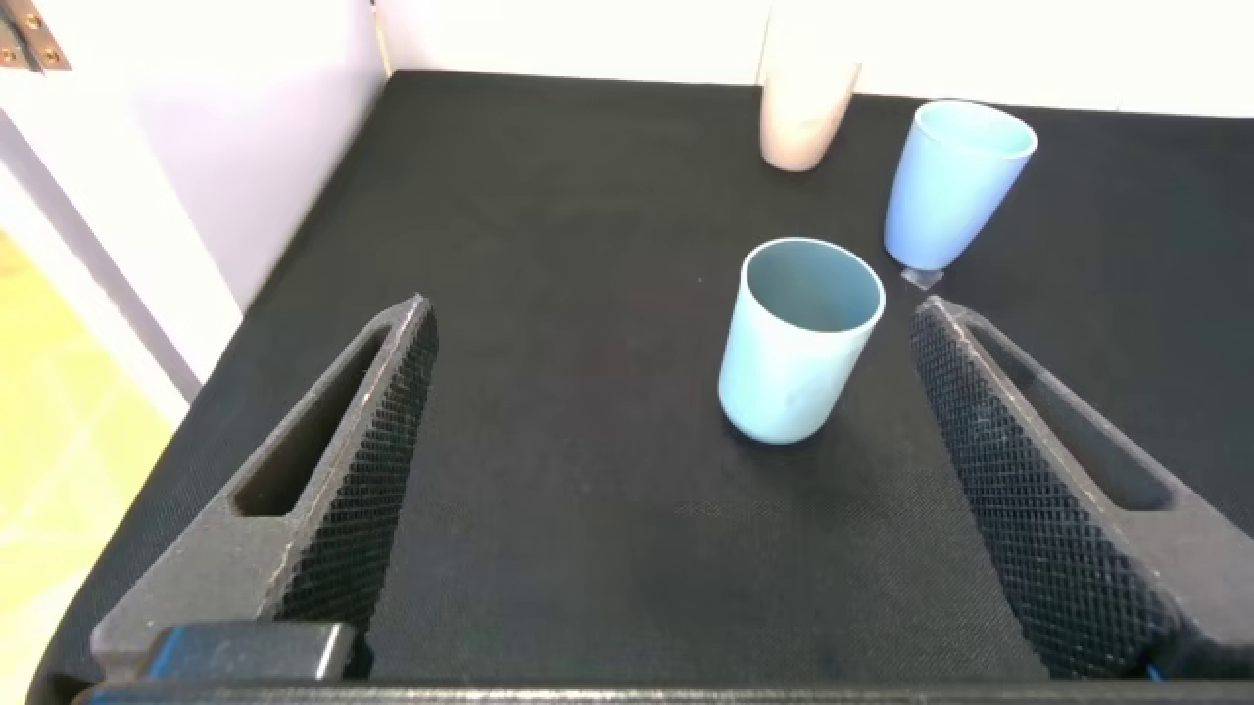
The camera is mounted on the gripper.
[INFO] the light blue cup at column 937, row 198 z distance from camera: 42.3 centimeters
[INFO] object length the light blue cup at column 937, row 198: 11.7 centimeters
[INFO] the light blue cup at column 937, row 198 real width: 6.8 centimeters
